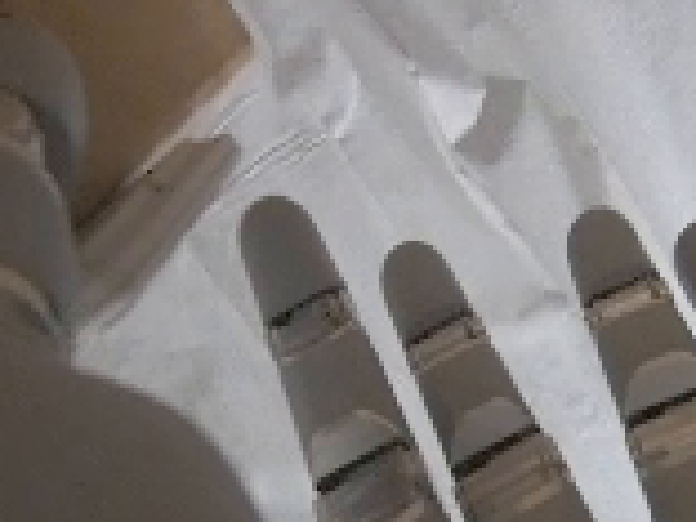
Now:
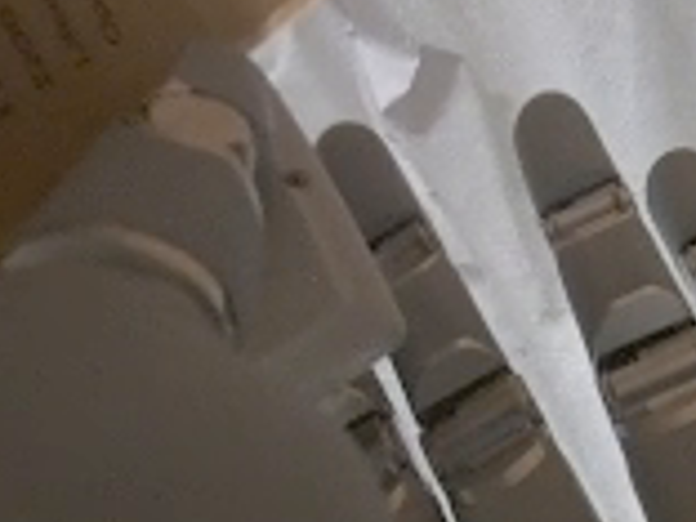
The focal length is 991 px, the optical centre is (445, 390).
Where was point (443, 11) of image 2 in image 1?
[504, 39]
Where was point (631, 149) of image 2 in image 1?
out of view
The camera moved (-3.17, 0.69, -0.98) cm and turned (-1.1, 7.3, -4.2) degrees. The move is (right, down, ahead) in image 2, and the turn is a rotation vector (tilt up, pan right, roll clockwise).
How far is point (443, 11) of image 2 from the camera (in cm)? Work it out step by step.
In image 1: (504, 39)
Lens distortion: small, but non-square pixels can throw off triangulation
Estimated depth ≈ 77.9 cm
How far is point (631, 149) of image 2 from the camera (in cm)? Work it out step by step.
In image 1: out of view, so can't triangulate
Estimated depth ≈ 82.6 cm
